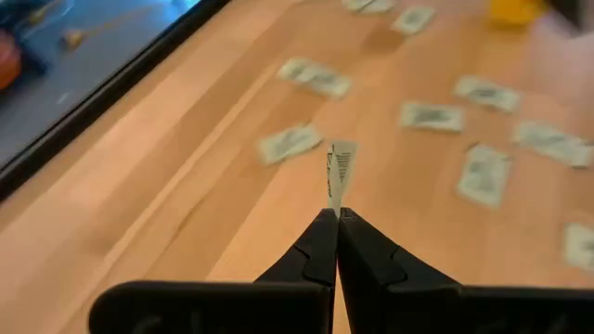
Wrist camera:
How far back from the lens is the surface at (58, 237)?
About 28.0 cm.
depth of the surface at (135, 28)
About 219.2 cm.
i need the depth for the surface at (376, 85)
About 35.1 cm.
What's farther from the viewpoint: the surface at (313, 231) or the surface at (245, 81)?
The surface at (245, 81).
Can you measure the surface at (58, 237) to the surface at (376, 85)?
About 36.2 cm.
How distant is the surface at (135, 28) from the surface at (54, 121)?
About 228.9 cm.
